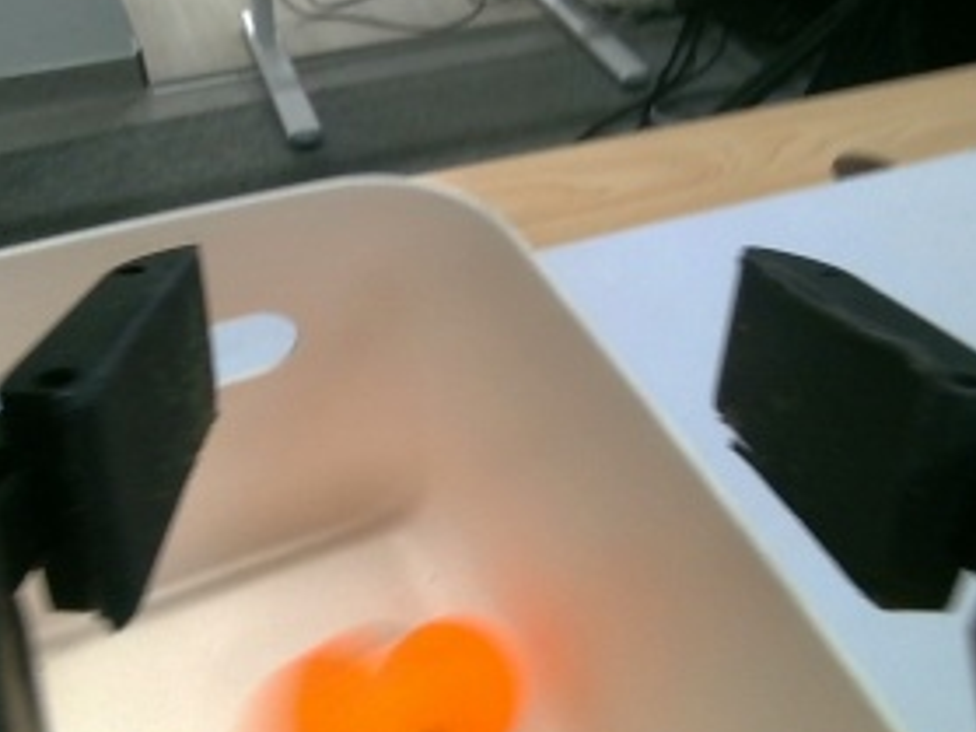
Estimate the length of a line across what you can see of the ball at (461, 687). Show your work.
Real size ≈ 3.8 cm
Opposite edges: (395, 721), (508, 664)
Size in the image = sqrt((508 - 395)^2 + (721 - 664)^2) = 127 px
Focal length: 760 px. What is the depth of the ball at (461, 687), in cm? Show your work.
Distance from the camera = focal length * real size / size in the image = 760 * 3.8 / 127 = 22.7 cm
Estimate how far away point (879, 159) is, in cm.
50.6
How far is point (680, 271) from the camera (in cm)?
39.2
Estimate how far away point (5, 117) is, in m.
1.603
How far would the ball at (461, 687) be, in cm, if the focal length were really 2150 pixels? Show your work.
Distance from the camera = focal length * real size / size in the image = 2150 * 3.8 / 127 = 64.3 cm
